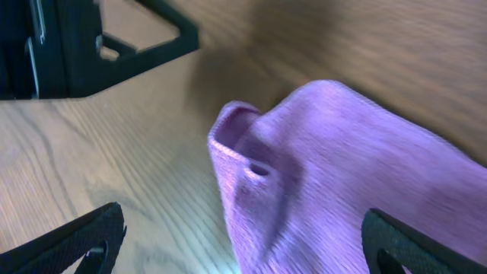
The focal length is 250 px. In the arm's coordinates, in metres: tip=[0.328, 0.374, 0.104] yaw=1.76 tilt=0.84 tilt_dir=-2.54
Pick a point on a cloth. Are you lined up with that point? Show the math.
Cloth: at (320, 160)
Spot straight below the gripper: (299, 222)
Error right in the image: about 0.023 m
Error up in the image: about 0.041 m
Image right, in the arm's axes = (cos(yaw), sin(yaw)) = (cos(1.76), sin(1.76)) = (-0.188, 0.982)
Image up, in the arm's axes = (-sin(yaw), cos(yaw)) = (-0.982, -0.188)
Move = error right * image right + error up * image up = 0.023 * (-0.188, 0.982) + 0.041 * (-0.982, -0.188) = (-0.045, 0.015) m
Target = tip + move = (0.328, 0.374) + (-0.045, 0.015) = (0.283, 0.389) m
Length of the move = sqrt((-0.045)^2 + 0.015^2) = 0.047 m
Lined up (within 0.02 m)? 0.047 >= 0.02, so no
